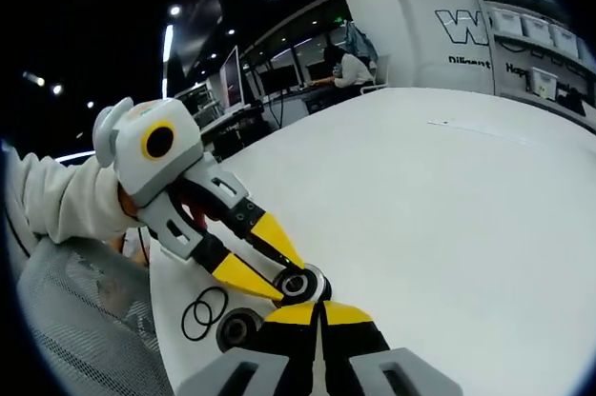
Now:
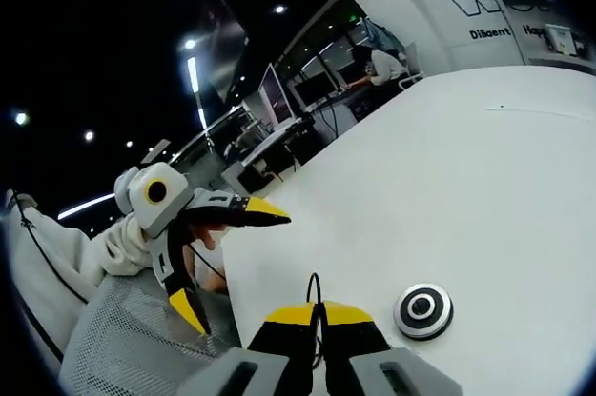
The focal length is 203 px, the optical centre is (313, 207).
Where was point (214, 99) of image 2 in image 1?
[178, 72]
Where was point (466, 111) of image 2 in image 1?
[408, 122]
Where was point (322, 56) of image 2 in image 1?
[296, 49]
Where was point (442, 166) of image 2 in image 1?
[362, 164]
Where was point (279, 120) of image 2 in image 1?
[231, 103]
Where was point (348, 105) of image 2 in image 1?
[306, 101]
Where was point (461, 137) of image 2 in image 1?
[391, 142]
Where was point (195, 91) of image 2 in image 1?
[165, 61]
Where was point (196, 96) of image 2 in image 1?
[164, 66]
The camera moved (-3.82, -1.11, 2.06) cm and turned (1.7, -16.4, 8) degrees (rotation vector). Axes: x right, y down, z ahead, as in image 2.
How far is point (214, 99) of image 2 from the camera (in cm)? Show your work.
Match in image 1: (178, 72)
Lens distortion: too large to triangulate
Depth ≈ 366.4 cm
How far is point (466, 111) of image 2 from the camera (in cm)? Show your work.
Match in image 1: (408, 122)
Lens distortion: too large to triangulate
Depth ≈ 29.6 cm
